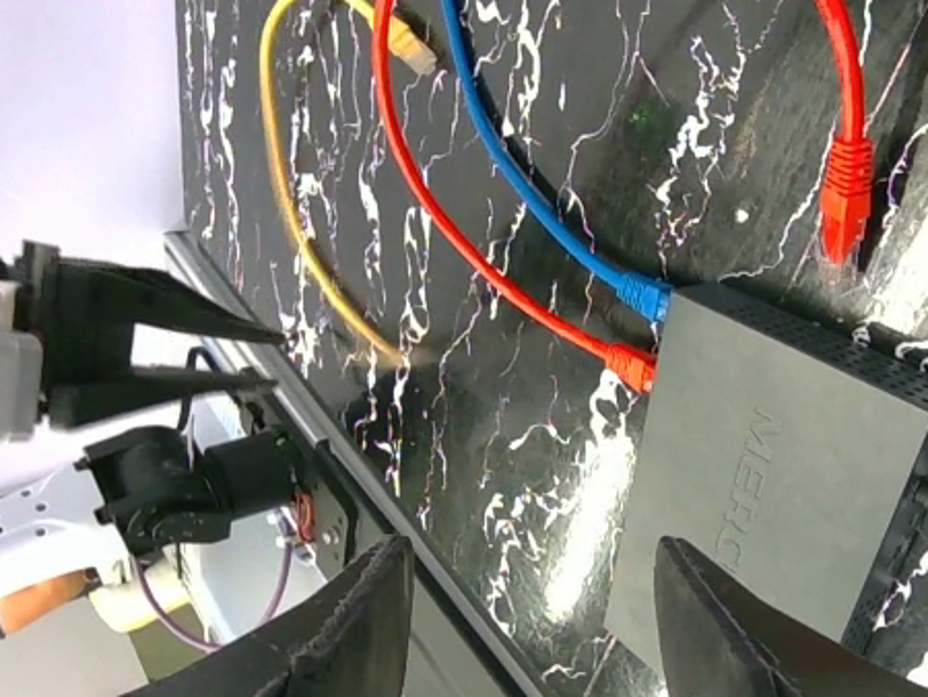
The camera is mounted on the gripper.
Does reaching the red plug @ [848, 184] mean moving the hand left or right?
Right
